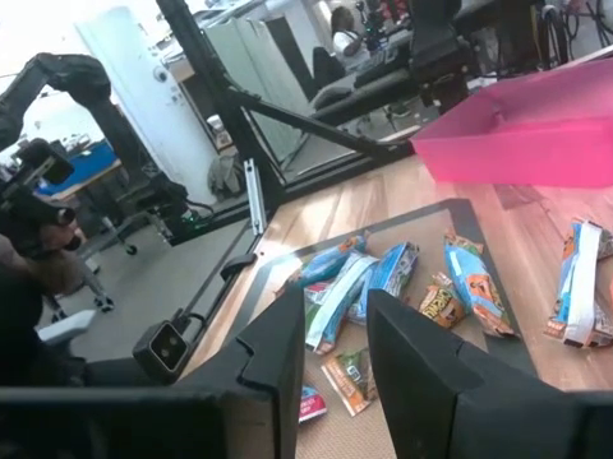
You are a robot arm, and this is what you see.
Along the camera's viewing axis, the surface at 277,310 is 8.9 centimetres out.
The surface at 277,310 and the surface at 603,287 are 30.7 centimetres apart.
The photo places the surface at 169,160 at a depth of 348.5 centimetres.
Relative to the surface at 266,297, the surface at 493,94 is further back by 13.1 centimetres.
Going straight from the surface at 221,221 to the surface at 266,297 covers 41.6 centimetres.
